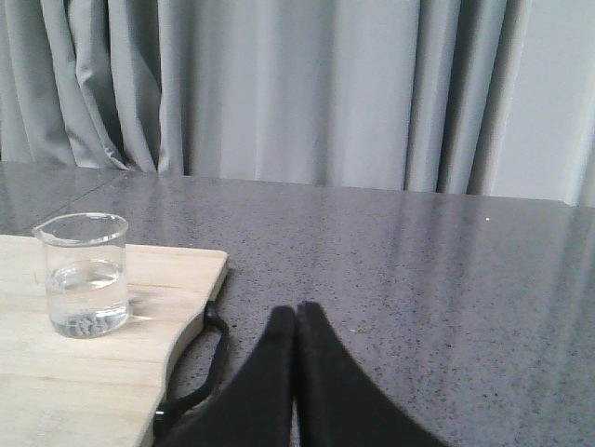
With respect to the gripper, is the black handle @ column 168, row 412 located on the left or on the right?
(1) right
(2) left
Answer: 2
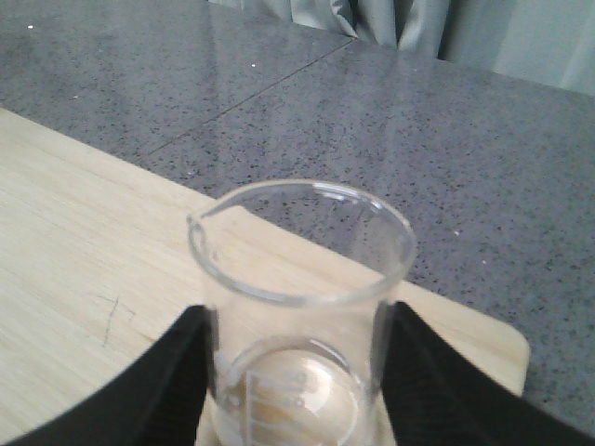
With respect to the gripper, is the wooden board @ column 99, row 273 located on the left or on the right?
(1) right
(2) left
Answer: 2
